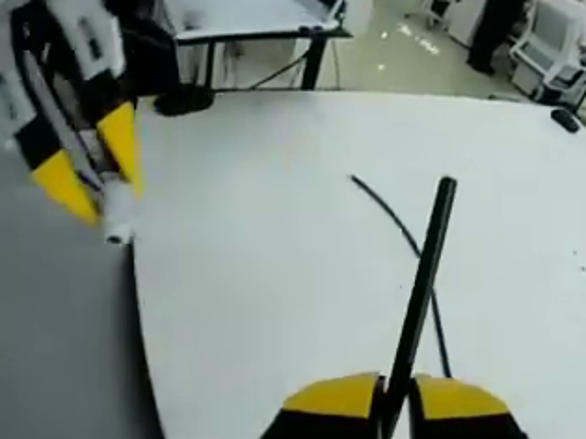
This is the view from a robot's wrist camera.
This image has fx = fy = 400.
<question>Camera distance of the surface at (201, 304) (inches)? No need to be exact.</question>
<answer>15 inches</answer>
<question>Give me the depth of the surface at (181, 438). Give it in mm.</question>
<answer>282 millimeters</answer>
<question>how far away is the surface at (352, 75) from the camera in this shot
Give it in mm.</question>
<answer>2729 millimeters</answer>
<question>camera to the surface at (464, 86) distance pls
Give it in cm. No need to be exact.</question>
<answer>305 centimeters</answer>
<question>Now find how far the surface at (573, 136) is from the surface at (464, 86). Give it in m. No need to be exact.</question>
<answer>2.48 meters</answer>
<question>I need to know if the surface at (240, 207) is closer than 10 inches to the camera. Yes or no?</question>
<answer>No</answer>
